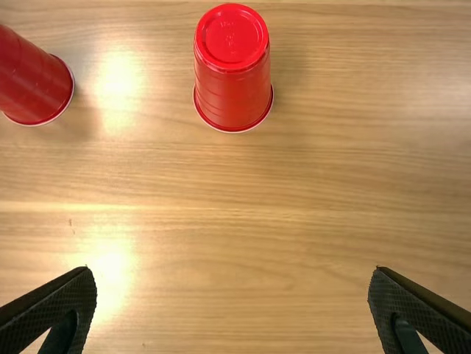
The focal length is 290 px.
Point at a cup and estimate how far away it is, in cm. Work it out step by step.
Pixel: (232, 92)
Opposite edges: (194, 68), (269, 68)
Span in the image = 269 − 194 = 75 px
True span ≈ 6.9 cm
Depth = focal length × true span ÷ span in the image = 290 × 6.9 ÷ 75 = 26.7 cm
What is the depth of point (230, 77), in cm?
24.3
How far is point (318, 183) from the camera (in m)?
0.33
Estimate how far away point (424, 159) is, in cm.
33.5
